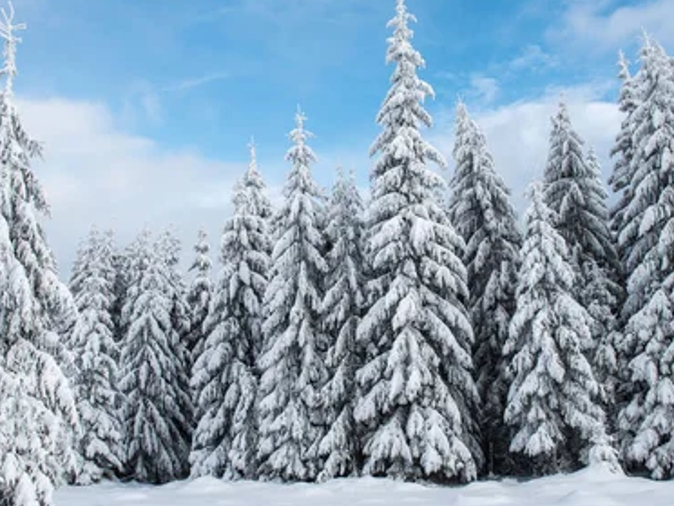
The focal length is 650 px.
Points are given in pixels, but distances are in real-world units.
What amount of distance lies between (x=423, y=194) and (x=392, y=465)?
368 inches

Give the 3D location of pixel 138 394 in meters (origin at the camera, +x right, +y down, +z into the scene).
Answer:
(-10.06, 7.19, 33.34)

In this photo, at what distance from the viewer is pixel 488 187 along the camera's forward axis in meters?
26.5

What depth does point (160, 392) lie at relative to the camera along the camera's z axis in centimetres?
3341

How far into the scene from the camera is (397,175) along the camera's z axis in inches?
907

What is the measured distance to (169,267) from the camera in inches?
1515

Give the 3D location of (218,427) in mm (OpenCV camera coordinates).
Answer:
(-5135, 7563, 28356)

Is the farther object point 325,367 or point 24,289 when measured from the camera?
point 325,367

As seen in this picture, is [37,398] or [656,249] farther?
[656,249]

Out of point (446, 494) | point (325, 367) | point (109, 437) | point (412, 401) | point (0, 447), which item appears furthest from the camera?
point (109, 437)

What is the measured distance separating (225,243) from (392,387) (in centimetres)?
1180

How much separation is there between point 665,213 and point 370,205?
10.4 m

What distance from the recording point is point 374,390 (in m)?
21.6

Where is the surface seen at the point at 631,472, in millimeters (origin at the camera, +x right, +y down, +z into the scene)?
(10853, 8076, 23373)

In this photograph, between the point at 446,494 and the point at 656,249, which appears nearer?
the point at 446,494

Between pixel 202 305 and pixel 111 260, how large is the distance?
31.5ft

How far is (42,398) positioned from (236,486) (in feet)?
34.3

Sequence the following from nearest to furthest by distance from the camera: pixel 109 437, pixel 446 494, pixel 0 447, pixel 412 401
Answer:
pixel 0 447 → pixel 446 494 → pixel 412 401 → pixel 109 437

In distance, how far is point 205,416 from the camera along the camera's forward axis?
2874 cm

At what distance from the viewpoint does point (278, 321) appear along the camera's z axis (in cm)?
2573

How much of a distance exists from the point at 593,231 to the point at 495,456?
32.6 ft

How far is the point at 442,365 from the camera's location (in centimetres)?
2308

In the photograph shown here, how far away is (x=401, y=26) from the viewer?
24.3m
